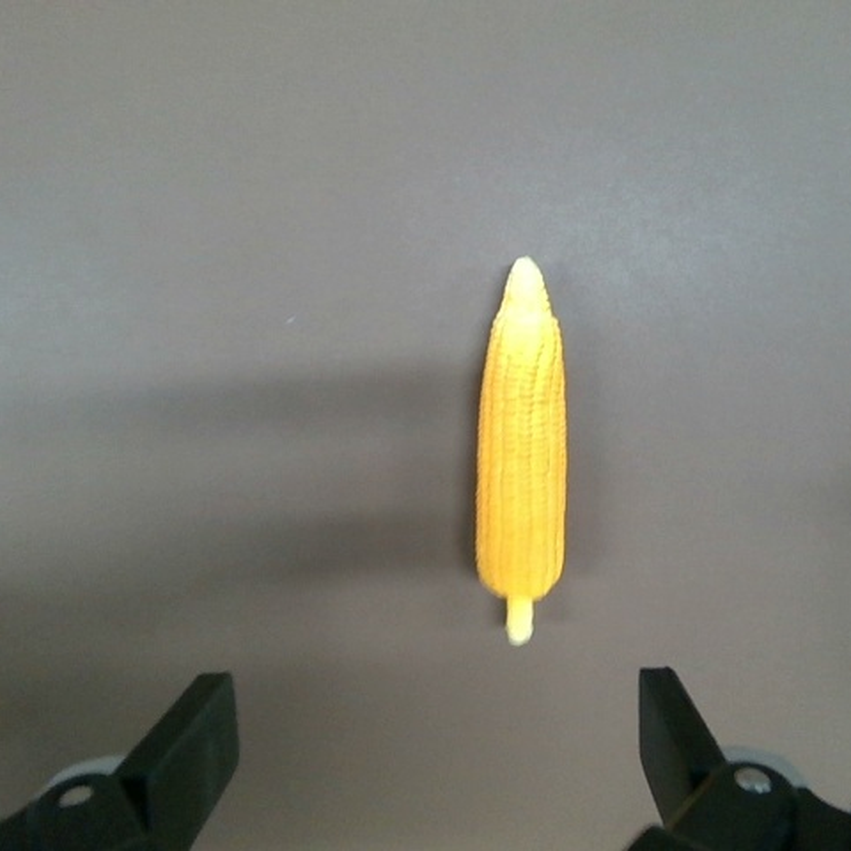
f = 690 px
I need to move sideways to line up with the cob, and the move is three centimetres right.
Going by the hand-eye camera, the hand must shift toward the cob up.
Only counting the approach direction, the cob is forward of the fingertip plane by nineteen centimetres.
